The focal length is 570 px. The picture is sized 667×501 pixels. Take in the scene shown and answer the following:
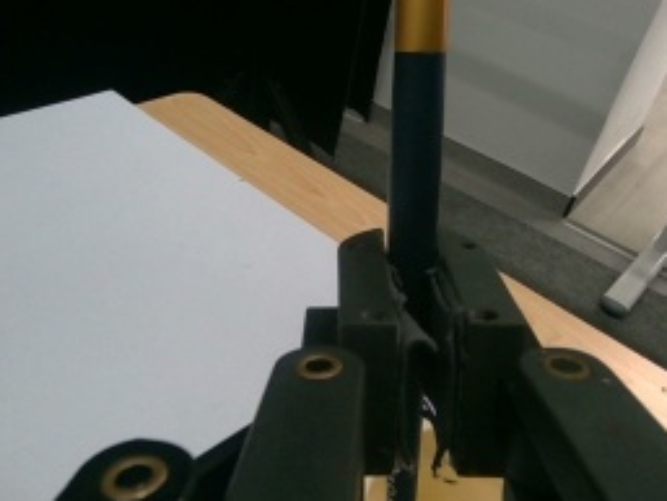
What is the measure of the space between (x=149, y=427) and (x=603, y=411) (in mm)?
271

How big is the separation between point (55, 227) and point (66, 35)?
780mm

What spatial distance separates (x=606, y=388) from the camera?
0.067 m

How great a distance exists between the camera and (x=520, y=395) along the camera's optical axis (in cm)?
7.1

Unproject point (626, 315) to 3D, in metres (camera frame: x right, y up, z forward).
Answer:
(0.736, -0.163, 1.380)

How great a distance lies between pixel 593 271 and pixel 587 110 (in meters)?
0.440

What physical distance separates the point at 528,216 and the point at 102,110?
1.405m

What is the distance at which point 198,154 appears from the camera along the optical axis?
49.5 centimetres

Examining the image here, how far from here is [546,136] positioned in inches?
63.56

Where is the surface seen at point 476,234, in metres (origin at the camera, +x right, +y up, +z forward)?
(0.404, 0.044, 1.578)

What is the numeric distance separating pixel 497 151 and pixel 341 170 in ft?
1.600

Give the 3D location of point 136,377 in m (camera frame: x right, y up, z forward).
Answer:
(-0.109, -0.070, 0.314)

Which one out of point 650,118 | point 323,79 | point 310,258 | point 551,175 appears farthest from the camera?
point 650,118

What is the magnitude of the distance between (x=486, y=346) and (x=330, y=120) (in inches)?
56.15

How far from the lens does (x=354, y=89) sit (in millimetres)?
1973

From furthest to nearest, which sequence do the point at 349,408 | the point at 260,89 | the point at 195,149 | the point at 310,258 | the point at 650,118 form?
the point at 650,118, the point at 260,89, the point at 195,149, the point at 310,258, the point at 349,408

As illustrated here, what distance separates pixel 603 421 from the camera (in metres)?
0.061

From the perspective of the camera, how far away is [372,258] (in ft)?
0.322

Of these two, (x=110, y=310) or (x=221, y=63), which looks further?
(x=221, y=63)

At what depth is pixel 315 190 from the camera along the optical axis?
1.691 ft

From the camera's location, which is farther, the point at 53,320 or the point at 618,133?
the point at 618,133

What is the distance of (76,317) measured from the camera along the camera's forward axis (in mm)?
340

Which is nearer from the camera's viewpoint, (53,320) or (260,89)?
(53,320)
